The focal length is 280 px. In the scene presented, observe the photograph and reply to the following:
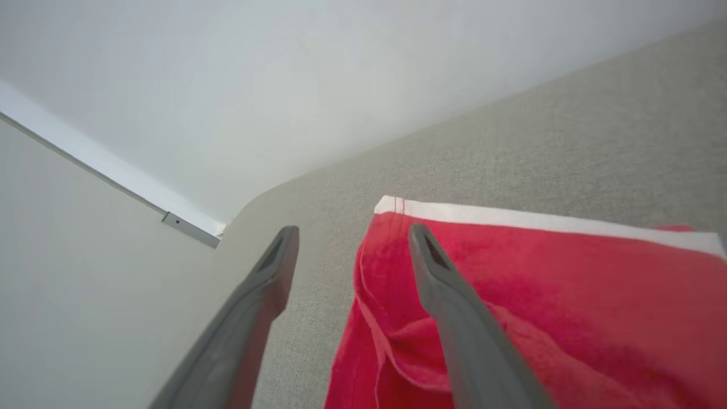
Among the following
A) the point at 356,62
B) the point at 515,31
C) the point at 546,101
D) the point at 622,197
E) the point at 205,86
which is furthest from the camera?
the point at 205,86

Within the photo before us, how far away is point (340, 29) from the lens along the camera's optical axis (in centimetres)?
41.8

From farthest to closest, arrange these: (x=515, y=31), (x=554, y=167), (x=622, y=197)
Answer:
(x=515, y=31) → (x=554, y=167) → (x=622, y=197)

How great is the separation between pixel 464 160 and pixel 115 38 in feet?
2.293

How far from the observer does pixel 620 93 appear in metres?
0.208

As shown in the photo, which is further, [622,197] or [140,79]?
[140,79]

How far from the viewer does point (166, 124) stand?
68.5cm

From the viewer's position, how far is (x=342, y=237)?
1.022 ft

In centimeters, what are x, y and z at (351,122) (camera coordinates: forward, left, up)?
(54.4, 2.4, 20.2)

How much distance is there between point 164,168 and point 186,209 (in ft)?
0.680

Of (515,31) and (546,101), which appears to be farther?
(515,31)

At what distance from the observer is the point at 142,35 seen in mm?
505

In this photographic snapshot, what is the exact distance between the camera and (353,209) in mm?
339

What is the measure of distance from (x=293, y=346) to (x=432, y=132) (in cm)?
28.2

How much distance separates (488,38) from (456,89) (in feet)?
0.262

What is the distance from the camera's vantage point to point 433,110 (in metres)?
0.482

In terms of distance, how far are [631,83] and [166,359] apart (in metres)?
0.678

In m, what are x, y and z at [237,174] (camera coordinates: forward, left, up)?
(0.769, 0.347, 0.145)

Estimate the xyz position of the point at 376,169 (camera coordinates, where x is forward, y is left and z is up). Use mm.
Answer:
(367, -18, 75)

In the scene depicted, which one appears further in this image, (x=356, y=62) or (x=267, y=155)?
(x=267, y=155)

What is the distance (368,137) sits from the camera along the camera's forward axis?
1.835ft

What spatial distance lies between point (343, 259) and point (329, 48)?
1.179 ft

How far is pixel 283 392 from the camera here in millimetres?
230
